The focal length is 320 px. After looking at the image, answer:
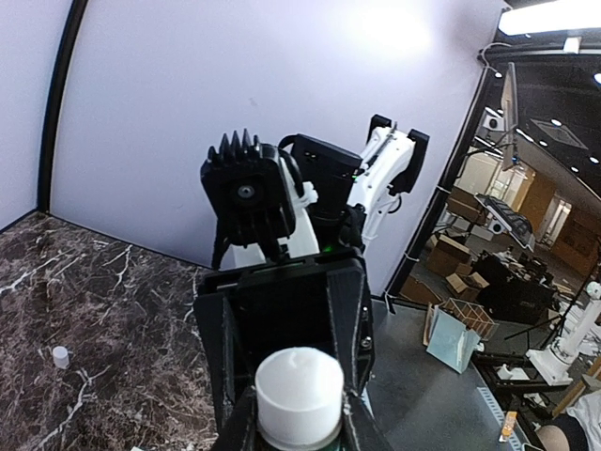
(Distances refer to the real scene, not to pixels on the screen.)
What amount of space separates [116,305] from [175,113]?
0.434 metres

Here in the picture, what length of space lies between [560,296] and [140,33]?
180.28 inches

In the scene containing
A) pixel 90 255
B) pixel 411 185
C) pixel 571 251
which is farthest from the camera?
pixel 571 251

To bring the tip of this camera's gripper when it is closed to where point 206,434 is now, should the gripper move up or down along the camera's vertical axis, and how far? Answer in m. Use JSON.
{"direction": "down", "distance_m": 0.226}

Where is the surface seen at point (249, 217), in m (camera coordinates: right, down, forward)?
(-0.022, -0.005, 0.162)

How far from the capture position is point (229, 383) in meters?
0.135

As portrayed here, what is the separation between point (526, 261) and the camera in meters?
3.208

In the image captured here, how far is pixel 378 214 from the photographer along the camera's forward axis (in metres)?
0.518

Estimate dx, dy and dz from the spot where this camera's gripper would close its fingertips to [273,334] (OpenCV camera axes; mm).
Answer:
(-14, 10, 94)

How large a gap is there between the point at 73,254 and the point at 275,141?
0.517m

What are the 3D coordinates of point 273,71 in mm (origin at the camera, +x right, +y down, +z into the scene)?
(-41, -338, 650)

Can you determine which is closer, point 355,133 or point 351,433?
point 351,433

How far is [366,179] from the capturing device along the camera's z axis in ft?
1.232

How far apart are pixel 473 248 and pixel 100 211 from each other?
407.5cm

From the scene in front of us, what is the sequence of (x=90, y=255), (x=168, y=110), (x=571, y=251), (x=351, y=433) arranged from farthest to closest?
1. (x=571, y=251)
2. (x=168, y=110)
3. (x=90, y=255)
4. (x=351, y=433)

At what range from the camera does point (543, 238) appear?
4.362 m

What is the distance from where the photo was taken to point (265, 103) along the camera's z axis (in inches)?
26.62

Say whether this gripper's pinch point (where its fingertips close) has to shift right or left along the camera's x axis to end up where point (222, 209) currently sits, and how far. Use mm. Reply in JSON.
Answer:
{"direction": "left", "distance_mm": 37}

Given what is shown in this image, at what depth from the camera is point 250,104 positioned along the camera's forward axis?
67.6cm

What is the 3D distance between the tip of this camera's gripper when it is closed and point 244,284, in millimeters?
93

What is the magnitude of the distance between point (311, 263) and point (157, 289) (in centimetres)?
51.4

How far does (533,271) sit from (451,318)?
3242 millimetres

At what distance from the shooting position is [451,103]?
0.687 metres

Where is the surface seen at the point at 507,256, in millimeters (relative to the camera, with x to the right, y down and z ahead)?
(2574, 348, 3268)

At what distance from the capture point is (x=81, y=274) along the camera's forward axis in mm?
540

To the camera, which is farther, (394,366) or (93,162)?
(93,162)

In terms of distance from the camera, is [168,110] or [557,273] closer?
[168,110]
